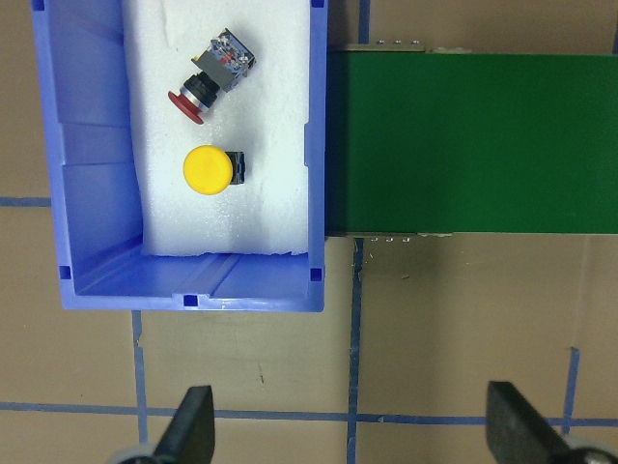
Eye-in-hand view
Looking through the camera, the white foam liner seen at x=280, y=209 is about 42.9 centimetres away.
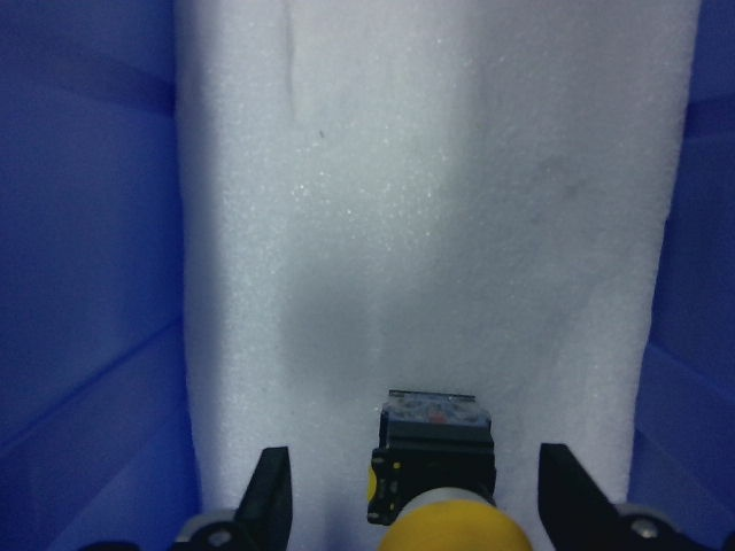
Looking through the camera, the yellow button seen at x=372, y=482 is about 16.0 centimetres away.
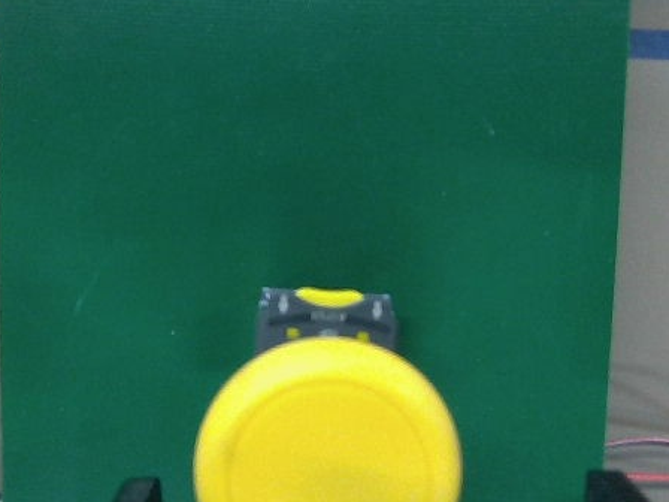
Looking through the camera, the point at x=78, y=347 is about 16.6 centimetres away.
